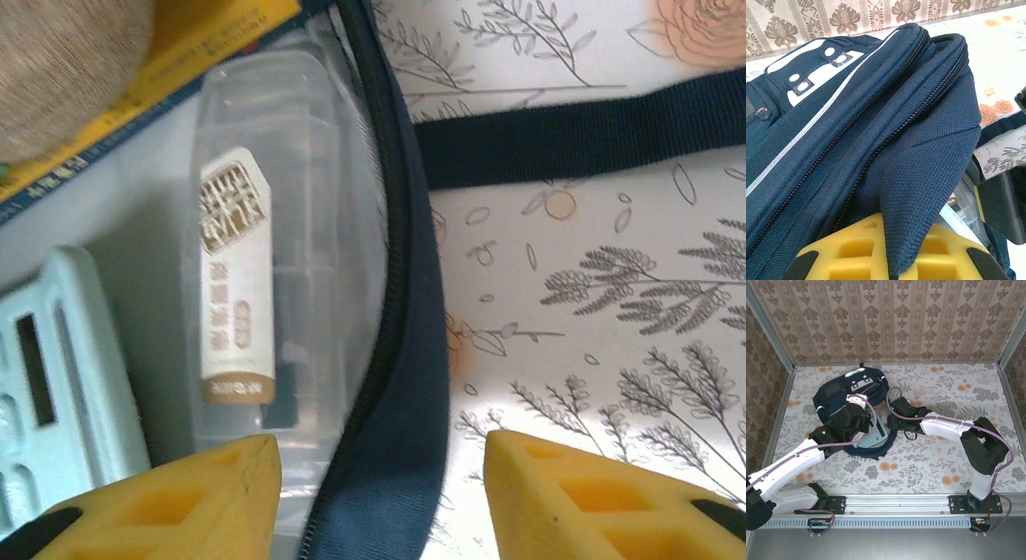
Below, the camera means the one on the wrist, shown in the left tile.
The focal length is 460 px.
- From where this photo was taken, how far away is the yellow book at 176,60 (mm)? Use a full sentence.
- The estimated depth of the yellow book at 176,60 from the camera is 137 mm.
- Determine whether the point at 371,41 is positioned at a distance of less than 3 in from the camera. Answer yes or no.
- No.
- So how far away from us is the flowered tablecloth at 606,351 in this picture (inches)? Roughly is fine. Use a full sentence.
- Along the camera's viewing axis, the flowered tablecloth at 606,351 is 5 in out.
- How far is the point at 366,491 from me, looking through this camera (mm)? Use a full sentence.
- The estimated depth of the point at 366,491 from the camera is 125 mm.
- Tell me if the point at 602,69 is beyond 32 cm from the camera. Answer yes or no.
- No.
